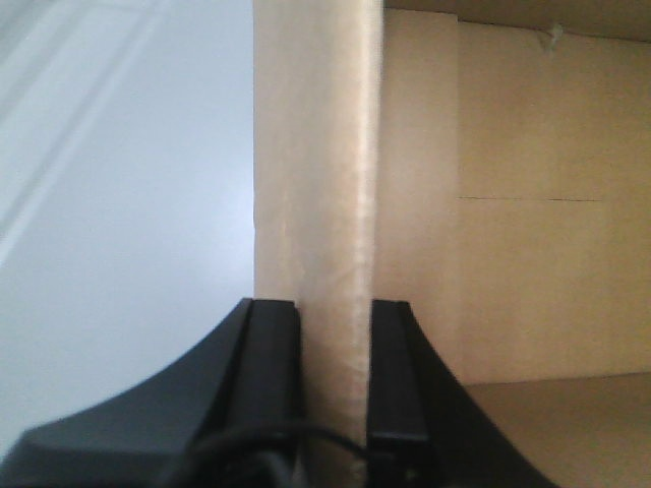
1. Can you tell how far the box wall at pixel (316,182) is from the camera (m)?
0.108 meters
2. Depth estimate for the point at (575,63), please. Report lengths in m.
0.381 meters
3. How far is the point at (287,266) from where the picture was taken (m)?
0.131 meters
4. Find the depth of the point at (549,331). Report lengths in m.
0.361 meters
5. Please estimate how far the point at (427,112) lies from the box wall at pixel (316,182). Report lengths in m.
0.265 meters
